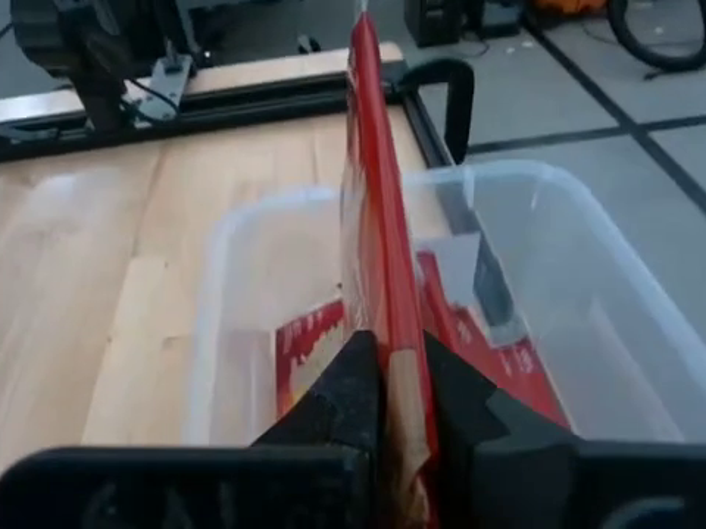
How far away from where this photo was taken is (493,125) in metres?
1.92

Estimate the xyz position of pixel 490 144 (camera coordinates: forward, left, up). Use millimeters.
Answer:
(1834, -522, 457)

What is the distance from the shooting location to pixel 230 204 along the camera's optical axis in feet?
1.61

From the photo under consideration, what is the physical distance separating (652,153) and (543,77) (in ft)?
2.20

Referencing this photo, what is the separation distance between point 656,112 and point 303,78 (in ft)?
5.80

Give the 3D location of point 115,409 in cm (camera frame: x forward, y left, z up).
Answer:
(33.6, 17.3, -10.5)

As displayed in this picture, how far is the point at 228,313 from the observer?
0.692 feet

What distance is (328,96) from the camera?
1.965 feet

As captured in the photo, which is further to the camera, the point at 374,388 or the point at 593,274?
the point at 593,274

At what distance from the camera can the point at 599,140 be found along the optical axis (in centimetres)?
178.6

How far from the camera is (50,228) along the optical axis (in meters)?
0.49

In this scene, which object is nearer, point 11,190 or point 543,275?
point 543,275

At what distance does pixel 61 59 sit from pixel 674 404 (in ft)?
1.95

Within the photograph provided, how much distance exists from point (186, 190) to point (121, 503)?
0.52 m

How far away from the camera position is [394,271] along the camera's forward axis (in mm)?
91

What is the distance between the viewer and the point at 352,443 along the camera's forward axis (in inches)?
2.30

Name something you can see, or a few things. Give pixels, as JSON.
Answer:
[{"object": "flat red-and-yellow popcorn bag", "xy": [374, 221]}, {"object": "clear rectangular plastic tub", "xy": [627, 309]}]
